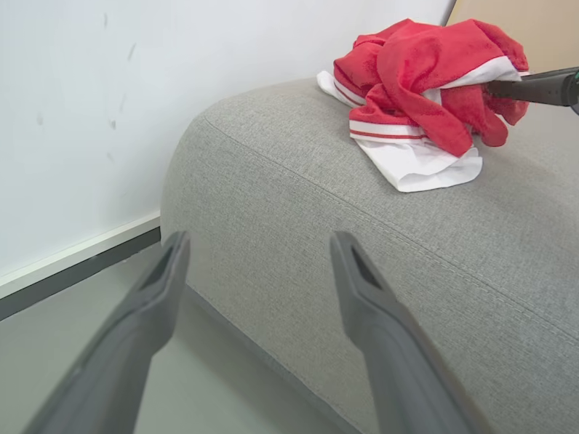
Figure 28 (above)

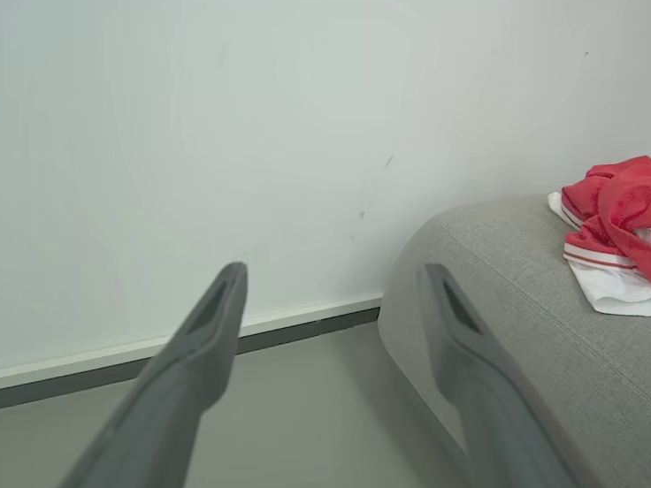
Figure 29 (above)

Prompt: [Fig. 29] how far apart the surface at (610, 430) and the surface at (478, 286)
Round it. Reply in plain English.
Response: I get 19 cm.

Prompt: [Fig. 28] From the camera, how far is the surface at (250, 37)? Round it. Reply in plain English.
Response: That's 58 cm.

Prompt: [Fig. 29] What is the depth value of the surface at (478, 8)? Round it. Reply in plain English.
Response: Close to 60 cm.

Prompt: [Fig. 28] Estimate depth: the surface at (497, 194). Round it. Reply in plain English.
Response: About 35 cm.

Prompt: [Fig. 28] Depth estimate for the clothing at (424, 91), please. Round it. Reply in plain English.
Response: Estimated at 34 cm.

